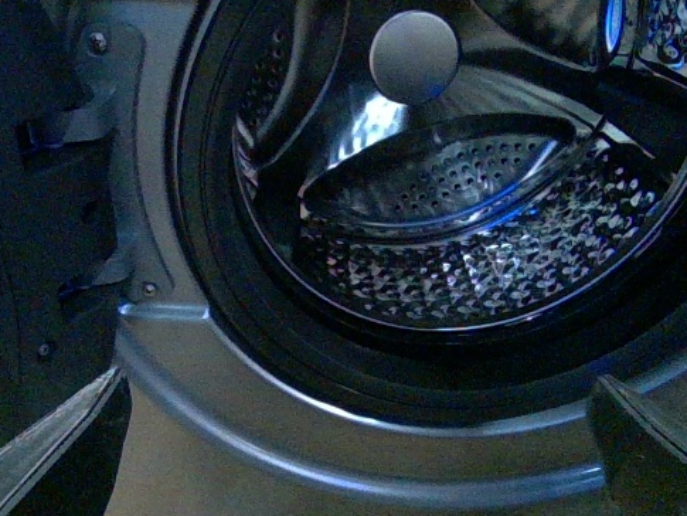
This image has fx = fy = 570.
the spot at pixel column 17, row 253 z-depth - 0.232 m.
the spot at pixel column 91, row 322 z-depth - 0.296 m.
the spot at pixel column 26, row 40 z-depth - 0.219 m.
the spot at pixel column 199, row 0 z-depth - 0.264 m.
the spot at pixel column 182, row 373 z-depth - 0.383 m.
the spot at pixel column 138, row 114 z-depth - 0.287 m.
